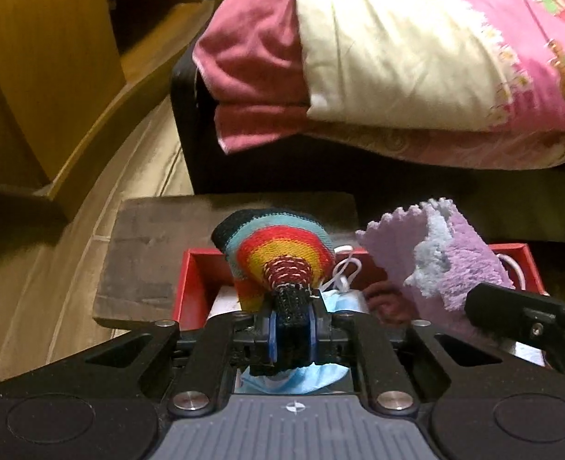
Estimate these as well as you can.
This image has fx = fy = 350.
[request] What's nearer the camera in this picture, pixel <102, 107> or pixel <440, 153>?
[reply] pixel <440, 153>
[request] Of pixel <417, 0> and pixel <468, 295>, which sits deeper in the scene?
[reply] pixel <417, 0>
[request] is there a striped sock here
True or false?
[reply] true
[request] which of the red box near <193, 276> and pixel <458, 174> does the camera see from farther away
[reply] pixel <458, 174>
